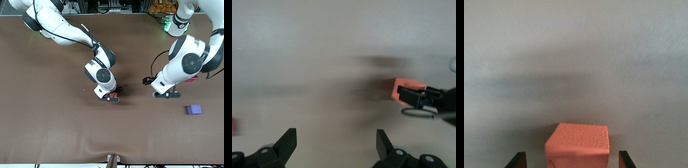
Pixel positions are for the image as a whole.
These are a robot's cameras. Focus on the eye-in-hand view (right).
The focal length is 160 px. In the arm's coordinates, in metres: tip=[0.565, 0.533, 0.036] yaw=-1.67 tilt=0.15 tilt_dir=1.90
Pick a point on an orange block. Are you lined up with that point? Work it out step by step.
Orange block: at (577, 158)
Going straight down, the gripper lands at: (572, 153)
Gap right in the image ~ 0.008 m
Gap up in the image ~ 0.007 m, ignoring height (the point only appears below the landing spot because of the viewpoint)
Image right, in the arm's axes = (cos(yaw), sin(yaw)) = (cos(-1.67), sin(-1.67)) = (-0.099, -0.995)
Image up, in the arm's axes = (-sin(yaw), cos(yaw)) = (0.995, -0.099)
Move = gap right * image right + gap up * image up = 0.008 * (-0.099, -0.995) + 0.007 * (0.995, -0.099) = (0.006, -0.009) m
New position = tip + move = (0.565, 0.533) + (0.006, -0.009) = (0.571, 0.524) m
Length of the move = sqrt(0.006**2 + (-0.009)**2) = 0.011 m
Lined up (within 0.02 m)? 0.011 < 0.02, so yes
